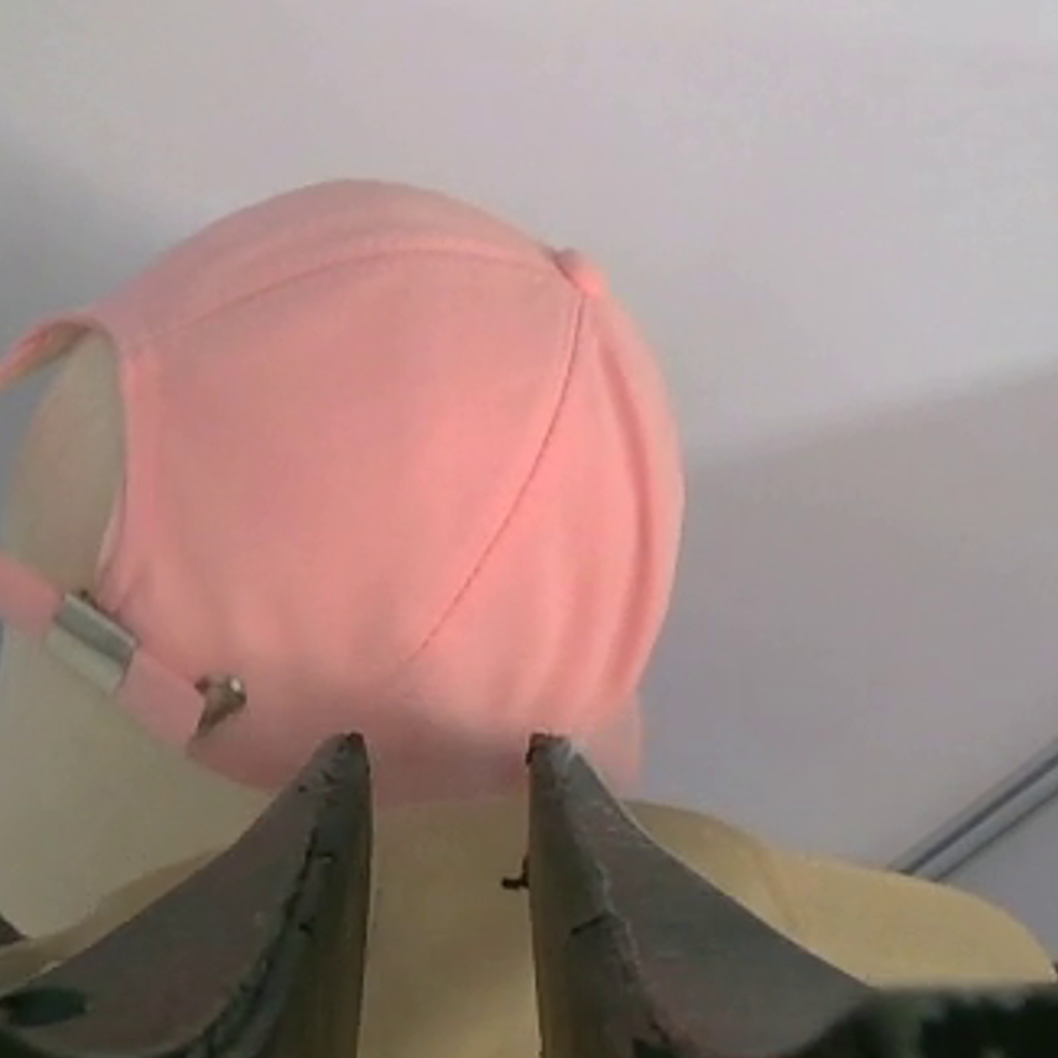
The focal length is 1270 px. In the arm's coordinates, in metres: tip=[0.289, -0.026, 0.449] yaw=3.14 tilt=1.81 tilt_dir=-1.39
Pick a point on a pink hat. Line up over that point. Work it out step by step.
Pink hat: pixel (394, 527)
Spot straight below the gripper: below the image
Error right in the image ~ 0.013 m
Error up in the image ~ 0.125 m
Image right, in the arm's axes = (cos(yaw), sin(yaw)) = (cos(3.14), sin(3.14)) = (-1.000, 0.002)
Image up, in the arm's axes = (-sin(yaw), cos(yaw)) = (-0.002, -1.000)
Move = error right * image right + error up * image up = 0.013 * (-1.000, 0.002) + 0.125 * (-0.002, -1.000) = (-0.013, -0.125) m
Goal = tip + move = (0.289, -0.026) + (-0.013, -0.125) = (0.276, -0.151) m
Length of the move = sqrt((-0.013)**2 + (-0.125)**2) = 0.126 m
Lined up to begin with (within 0.02 m)? 0.126 >= 0.02, so no
